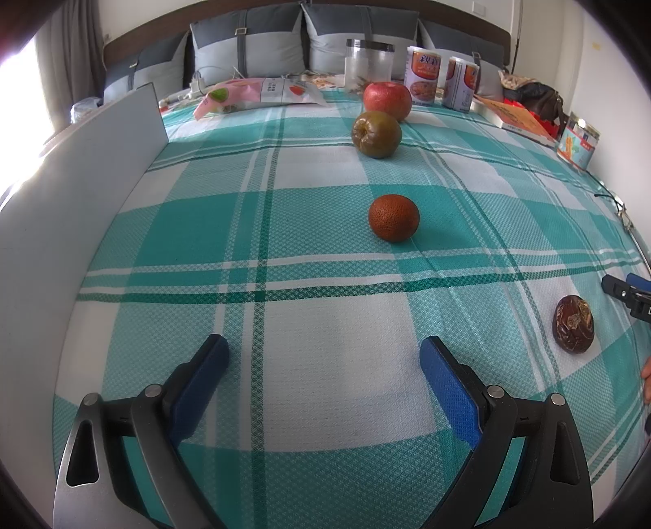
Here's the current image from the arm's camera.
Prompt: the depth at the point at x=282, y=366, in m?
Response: Estimated at 0.106 m.

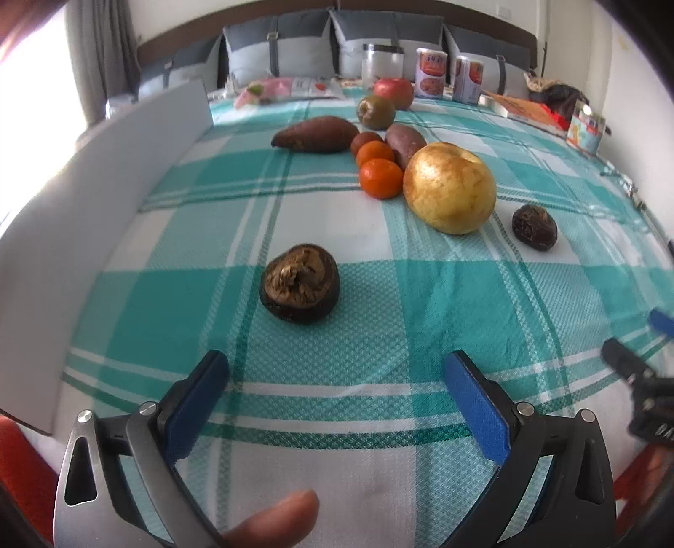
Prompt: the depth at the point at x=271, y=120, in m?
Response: Estimated at 0.326 m.

